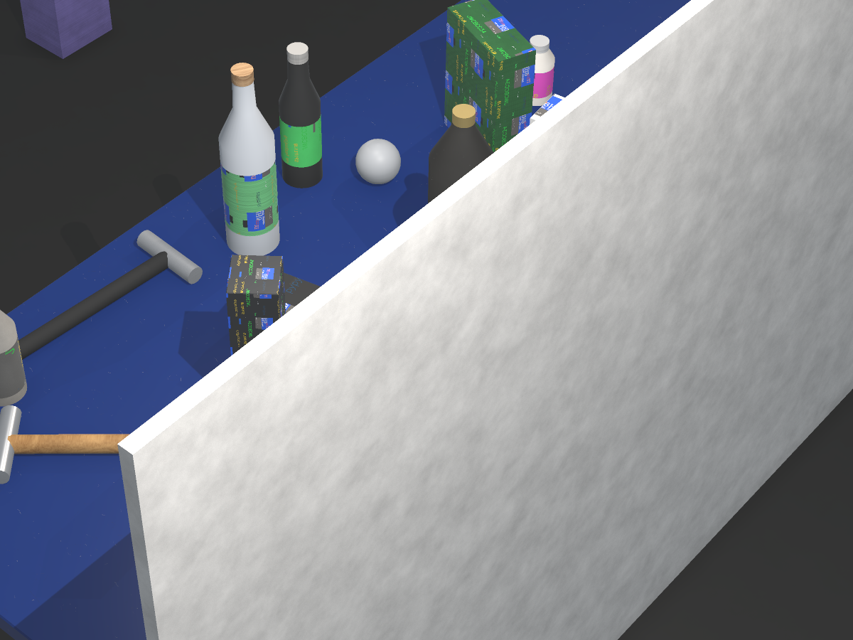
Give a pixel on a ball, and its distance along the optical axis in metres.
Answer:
(378, 161), 2.743 metres

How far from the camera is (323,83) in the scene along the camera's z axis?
13.730ft

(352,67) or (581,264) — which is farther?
(352,67)

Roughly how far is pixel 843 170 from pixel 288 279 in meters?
0.929

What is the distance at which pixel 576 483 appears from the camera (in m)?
2.635

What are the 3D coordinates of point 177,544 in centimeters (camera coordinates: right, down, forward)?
(-24.5, 22.0, 185.2)

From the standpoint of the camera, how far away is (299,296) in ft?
8.206

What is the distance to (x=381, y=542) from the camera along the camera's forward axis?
2.221 metres

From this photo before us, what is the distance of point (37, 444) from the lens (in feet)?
7.822

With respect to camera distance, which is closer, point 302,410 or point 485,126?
point 302,410

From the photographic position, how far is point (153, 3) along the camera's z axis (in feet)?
14.417

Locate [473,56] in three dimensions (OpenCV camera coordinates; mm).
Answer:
(67, -380, 2723)

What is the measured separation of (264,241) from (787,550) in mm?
1162

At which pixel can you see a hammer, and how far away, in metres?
(114,291), 2.586 metres

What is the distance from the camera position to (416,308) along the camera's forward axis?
6.606 feet

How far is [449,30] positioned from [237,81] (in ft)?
1.357

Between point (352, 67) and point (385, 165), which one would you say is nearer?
point (385, 165)

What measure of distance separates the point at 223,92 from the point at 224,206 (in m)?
1.568

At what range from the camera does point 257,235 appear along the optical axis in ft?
8.681
